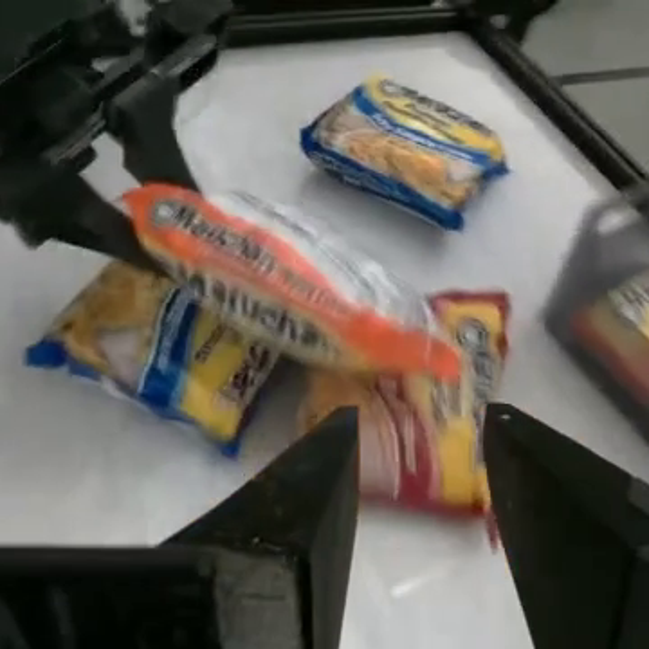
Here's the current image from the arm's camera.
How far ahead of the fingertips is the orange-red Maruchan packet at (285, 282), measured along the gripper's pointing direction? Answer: It's 101 mm.
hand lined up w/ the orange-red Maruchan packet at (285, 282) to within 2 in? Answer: yes
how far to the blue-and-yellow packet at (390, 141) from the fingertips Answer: About 329 mm.
